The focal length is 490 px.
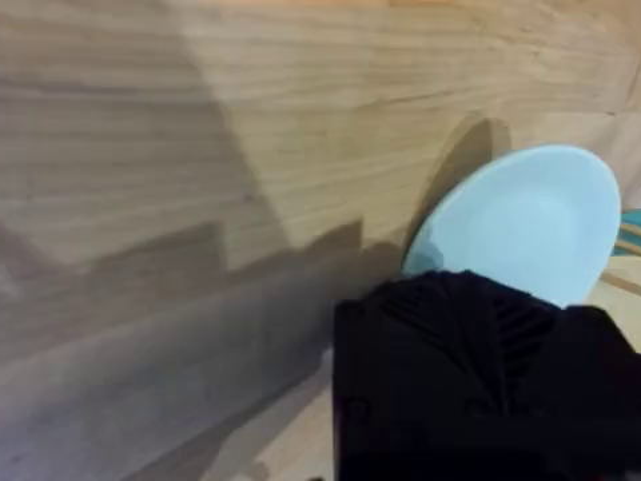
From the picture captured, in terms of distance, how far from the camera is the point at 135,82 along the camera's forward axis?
8.5 cm

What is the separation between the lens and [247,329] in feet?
0.444

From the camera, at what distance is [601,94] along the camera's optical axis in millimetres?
338

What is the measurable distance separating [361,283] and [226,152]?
0.287ft

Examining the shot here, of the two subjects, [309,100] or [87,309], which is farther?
[309,100]

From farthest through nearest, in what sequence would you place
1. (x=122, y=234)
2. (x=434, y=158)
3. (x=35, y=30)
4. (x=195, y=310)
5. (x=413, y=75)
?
(x=434, y=158), (x=413, y=75), (x=195, y=310), (x=122, y=234), (x=35, y=30)

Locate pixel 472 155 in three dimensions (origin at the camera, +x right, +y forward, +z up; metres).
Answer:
(0.064, 0.207, 0.036)

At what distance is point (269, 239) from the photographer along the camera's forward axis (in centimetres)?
12.8

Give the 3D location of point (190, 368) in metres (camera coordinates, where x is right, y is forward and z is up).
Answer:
(-0.033, 0.123, -0.032)

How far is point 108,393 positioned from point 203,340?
0.99 inches

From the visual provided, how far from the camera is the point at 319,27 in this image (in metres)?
0.114

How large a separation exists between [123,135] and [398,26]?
0.086m

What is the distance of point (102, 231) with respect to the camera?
0.299 feet

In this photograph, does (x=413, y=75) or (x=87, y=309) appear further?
(x=413, y=75)

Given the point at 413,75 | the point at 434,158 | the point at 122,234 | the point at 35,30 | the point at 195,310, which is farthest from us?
the point at 434,158

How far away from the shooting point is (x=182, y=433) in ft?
0.429

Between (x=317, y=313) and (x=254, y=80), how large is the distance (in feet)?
0.267

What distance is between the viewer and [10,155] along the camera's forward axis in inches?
2.95

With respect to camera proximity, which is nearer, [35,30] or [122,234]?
[35,30]

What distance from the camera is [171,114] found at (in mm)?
93

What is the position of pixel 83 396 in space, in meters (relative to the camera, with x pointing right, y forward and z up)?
(-0.049, 0.101, -0.032)

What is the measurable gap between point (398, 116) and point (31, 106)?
0.106m

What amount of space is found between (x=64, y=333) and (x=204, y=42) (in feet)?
0.202
